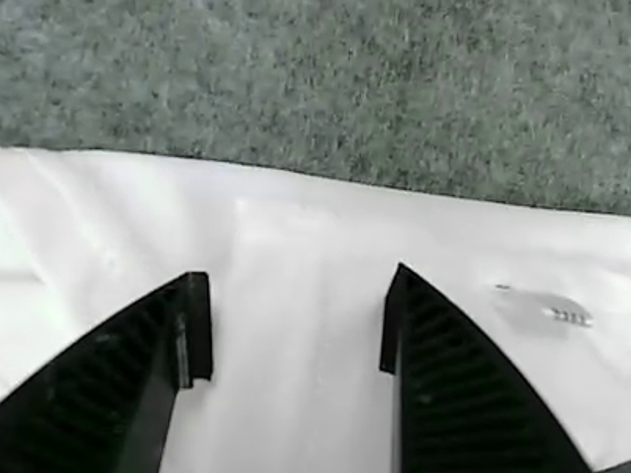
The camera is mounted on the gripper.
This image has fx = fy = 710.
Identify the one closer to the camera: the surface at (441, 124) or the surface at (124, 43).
The surface at (124, 43).

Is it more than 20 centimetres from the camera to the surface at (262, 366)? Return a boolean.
False

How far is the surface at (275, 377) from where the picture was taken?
13.6 centimetres.

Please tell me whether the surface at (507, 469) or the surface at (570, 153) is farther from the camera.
The surface at (570, 153).

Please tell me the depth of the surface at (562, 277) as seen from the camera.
15.8 centimetres.

